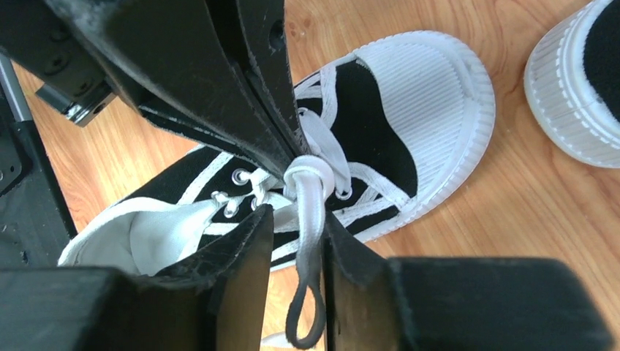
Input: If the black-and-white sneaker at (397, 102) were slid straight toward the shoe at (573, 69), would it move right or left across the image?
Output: right
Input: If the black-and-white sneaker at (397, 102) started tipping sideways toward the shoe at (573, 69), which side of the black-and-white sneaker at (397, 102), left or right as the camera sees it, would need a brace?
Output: right
